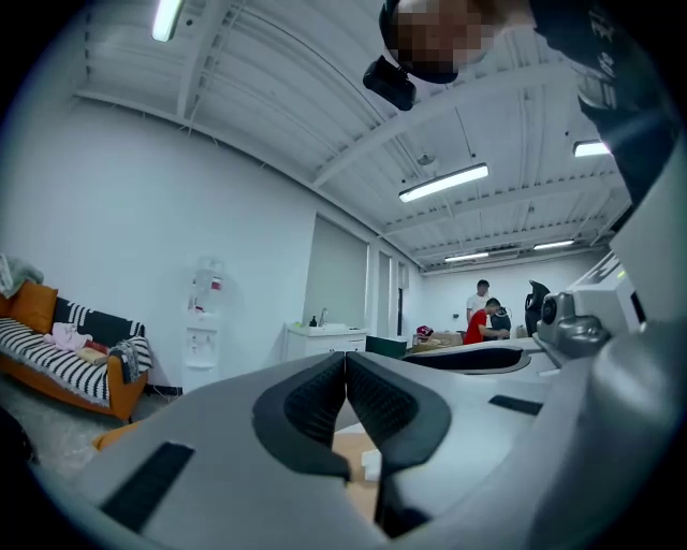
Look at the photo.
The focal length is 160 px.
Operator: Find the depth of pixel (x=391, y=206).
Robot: Roughly 108 inches
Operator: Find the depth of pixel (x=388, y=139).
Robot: Roughly 52 inches
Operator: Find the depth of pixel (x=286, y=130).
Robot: Roughly 56 inches
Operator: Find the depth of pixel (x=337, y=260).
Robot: Roughly 105 inches
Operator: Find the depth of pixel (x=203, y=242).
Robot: Roughly 49 inches
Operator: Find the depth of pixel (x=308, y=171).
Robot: Roughly 80 inches
